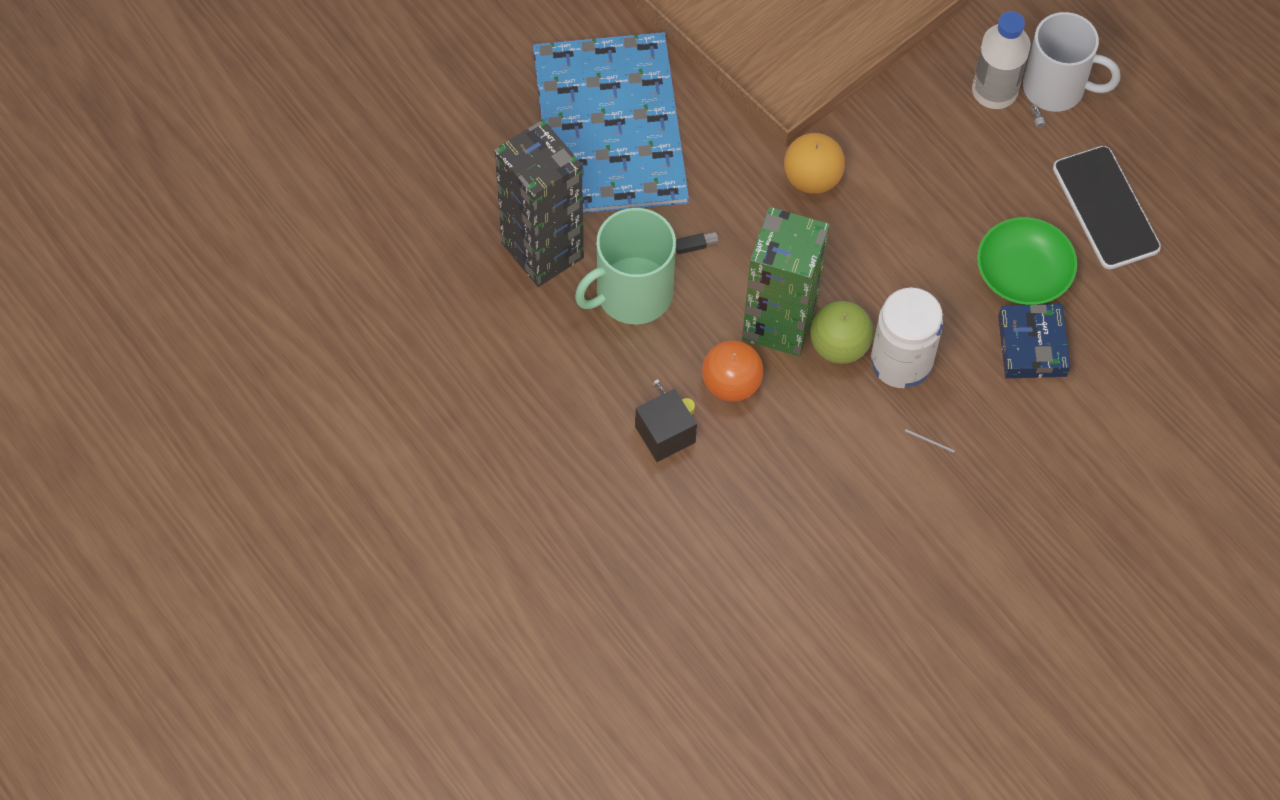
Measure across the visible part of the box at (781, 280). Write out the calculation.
Physical span ~ 8.0 cm
Edges: (749, 271), (818, 291)
Apparent span = sqrt((818 - 749)**2 + (291 - 271)**2) = 72 px
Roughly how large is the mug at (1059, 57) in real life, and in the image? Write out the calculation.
Physical span ~ 10.4 cm
Edges: (1042, 21), (1080, 98)
Apparent span = sqrt((1080 - 1042)**2 + (98 - 21)**2) = 86 px
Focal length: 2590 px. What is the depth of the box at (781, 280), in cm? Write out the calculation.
Distance = focal length * physical span / apparent span = 2590 * 8.0 / 72 = 287.8 cm
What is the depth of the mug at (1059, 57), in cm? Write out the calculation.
Distance = focal length * physical span / apparent span = 2590 * 10.4 / 86 = 313.2 cm
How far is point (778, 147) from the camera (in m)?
3.120
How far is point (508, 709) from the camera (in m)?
2.806
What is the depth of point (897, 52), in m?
3.157
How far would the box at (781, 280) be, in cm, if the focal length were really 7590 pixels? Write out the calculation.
Distance = focal length * physical span / apparent span = 7590 * 8.0 / 72 = 843.3 cm
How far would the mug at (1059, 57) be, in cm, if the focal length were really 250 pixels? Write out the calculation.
Distance = focal length * physical span / apparent span = 250 * 10.4 / 86 = 30.2 cm
